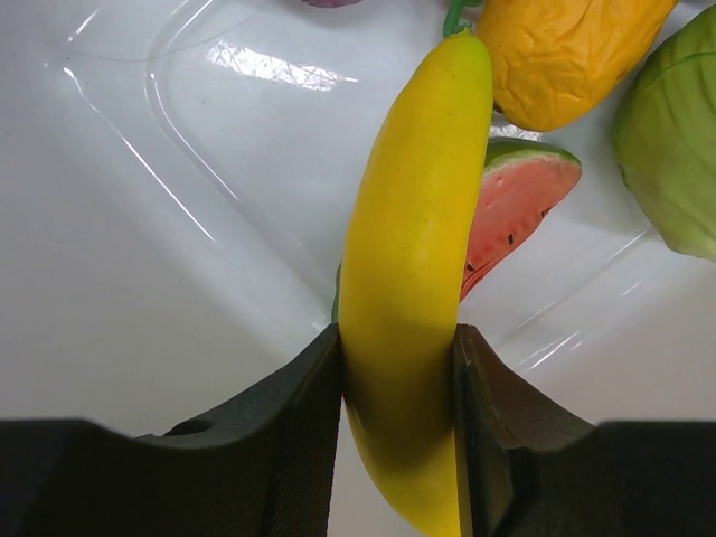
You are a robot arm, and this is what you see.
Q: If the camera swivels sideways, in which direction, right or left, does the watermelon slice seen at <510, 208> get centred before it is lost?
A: right
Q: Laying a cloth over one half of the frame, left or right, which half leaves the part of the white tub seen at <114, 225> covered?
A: left
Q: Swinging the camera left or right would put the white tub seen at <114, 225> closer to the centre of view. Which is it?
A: left
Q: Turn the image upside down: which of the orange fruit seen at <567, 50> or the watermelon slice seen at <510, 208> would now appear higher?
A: the watermelon slice
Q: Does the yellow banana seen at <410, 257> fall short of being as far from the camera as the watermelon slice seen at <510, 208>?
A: yes
